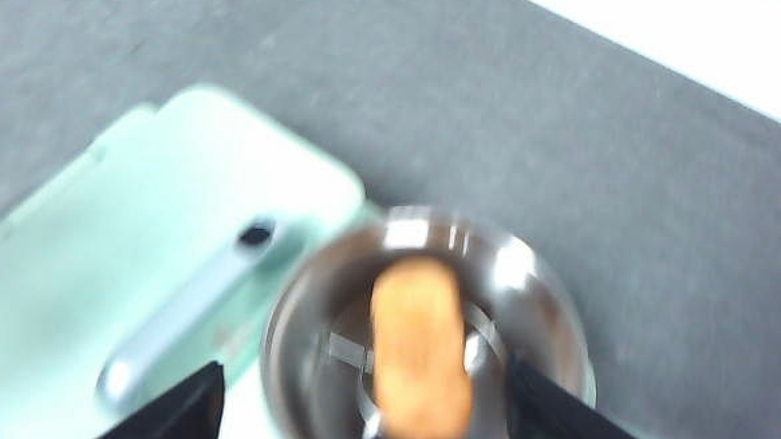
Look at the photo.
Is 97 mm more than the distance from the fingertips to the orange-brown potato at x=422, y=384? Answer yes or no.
no

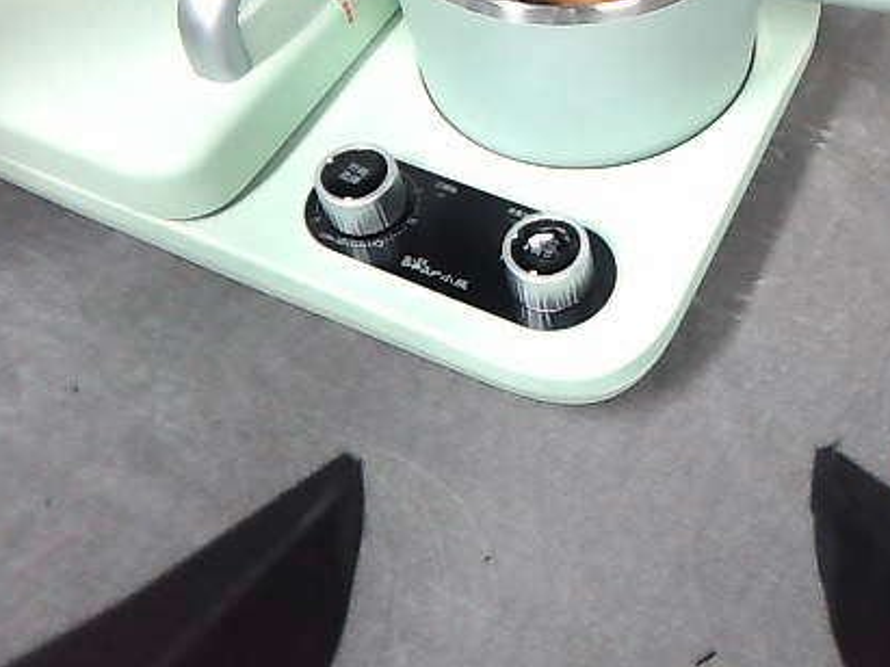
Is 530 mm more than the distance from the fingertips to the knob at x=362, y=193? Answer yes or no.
yes

